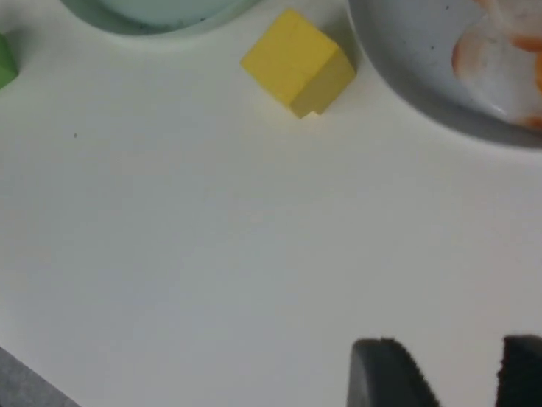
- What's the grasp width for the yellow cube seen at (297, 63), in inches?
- 1.8 inches.
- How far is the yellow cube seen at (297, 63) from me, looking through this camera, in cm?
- 30.3 centimetres.
